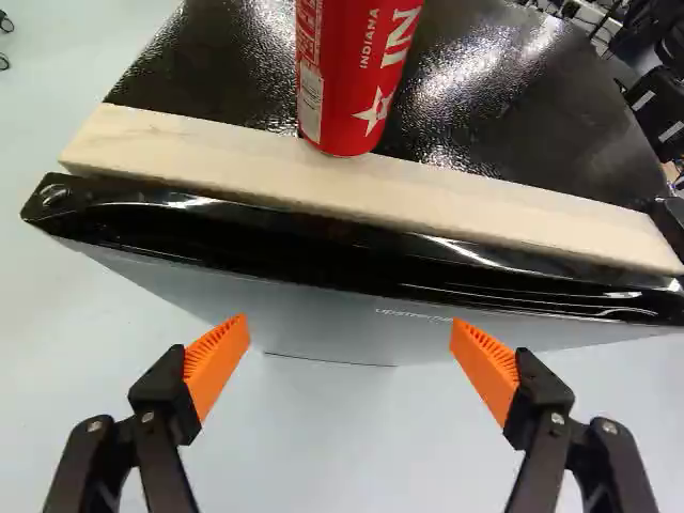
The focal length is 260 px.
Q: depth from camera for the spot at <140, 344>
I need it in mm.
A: 789 mm from the camera.
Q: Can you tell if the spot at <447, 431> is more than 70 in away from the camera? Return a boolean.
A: false
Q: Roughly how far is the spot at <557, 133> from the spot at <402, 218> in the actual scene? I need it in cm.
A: I'd say 20.2 cm.
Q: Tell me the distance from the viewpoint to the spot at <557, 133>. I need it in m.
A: Roughly 0.236 m from the viewpoint.
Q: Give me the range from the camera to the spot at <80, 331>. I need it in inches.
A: 30.4 in from the camera.
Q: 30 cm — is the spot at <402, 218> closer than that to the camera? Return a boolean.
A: true
